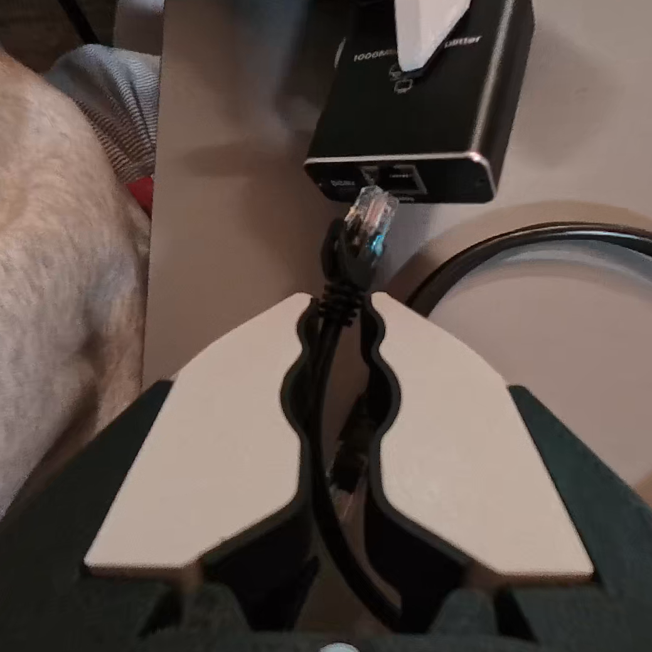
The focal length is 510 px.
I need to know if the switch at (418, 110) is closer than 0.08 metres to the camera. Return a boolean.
False
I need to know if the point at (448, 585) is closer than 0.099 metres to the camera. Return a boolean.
True
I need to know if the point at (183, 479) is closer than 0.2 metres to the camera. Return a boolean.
True
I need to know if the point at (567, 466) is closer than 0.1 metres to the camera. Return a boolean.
True
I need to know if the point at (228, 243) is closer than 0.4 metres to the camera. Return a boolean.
True
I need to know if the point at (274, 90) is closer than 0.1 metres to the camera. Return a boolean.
False
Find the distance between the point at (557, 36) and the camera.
0.222 metres
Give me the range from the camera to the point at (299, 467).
0.078 metres
